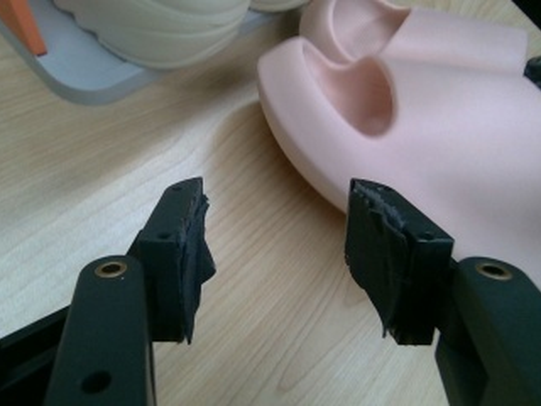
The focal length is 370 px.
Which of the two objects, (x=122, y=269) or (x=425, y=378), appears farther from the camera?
(x=425, y=378)

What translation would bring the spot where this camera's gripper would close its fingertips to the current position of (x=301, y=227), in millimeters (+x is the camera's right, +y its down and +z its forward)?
(17, 12, 100)

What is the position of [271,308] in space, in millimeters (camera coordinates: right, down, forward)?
(0, 53, 185)

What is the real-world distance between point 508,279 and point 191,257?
0.211 ft

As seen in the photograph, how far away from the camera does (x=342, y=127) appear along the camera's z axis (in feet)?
0.57

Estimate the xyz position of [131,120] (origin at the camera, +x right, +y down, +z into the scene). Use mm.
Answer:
(-75, -44, 191)

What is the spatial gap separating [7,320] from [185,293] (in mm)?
103

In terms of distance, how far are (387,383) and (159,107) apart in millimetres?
193

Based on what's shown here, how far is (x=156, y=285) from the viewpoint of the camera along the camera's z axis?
0.08 metres

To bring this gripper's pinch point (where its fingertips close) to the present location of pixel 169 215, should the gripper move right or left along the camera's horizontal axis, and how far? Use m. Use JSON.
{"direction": "left", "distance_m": 0.024}

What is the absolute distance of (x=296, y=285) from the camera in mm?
196

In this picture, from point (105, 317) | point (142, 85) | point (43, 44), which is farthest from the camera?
point (142, 85)

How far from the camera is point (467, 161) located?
0.592 ft

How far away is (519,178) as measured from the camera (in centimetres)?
18.1

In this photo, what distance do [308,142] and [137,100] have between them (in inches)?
3.85

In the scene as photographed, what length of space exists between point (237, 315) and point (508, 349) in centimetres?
13.4

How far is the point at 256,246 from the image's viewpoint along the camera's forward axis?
0.638 feet

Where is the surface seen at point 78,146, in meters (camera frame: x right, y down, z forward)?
(-0.095, -0.028, 0.174)

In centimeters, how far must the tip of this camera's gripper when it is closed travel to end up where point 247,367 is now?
9.3

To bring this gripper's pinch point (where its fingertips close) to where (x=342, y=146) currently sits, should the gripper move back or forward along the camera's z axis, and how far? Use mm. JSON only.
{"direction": "forward", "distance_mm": 63}

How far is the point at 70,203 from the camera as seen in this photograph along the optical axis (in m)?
0.16

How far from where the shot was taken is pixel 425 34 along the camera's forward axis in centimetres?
23.1

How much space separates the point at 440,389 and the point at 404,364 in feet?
0.08

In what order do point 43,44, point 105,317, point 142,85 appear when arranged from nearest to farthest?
point 105,317
point 43,44
point 142,85

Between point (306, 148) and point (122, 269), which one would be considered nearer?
point (122, 269)

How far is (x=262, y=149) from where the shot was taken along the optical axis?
0.728ft

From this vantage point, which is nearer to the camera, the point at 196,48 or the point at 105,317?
the point at 105,317
